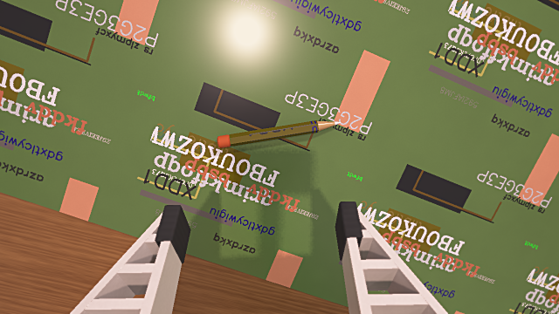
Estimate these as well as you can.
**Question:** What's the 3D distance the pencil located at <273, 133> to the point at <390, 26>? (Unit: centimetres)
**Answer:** Approximately 11 cm.

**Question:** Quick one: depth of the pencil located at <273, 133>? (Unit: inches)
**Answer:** Approximately 9 in.

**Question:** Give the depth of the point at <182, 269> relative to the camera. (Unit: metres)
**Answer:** Approximately 0.25 m.

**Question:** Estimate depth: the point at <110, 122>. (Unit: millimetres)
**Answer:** Approximately 226 mm.

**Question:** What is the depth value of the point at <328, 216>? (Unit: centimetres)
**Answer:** Approximately 25 cm.

